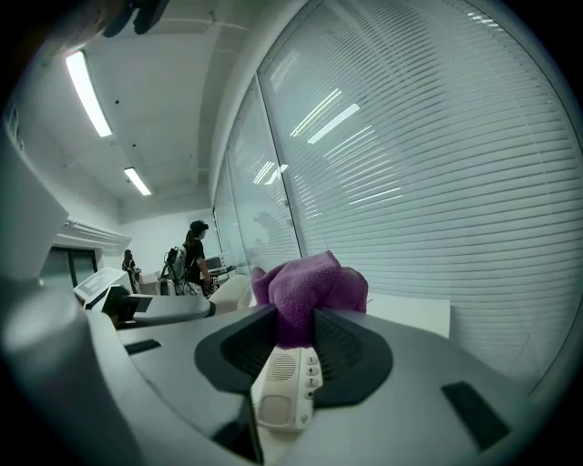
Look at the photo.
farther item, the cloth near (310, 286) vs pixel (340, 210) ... Pixel (340, 210).
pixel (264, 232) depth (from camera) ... 1050 millimetres.
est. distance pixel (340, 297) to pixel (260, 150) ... 1057 millimetres.
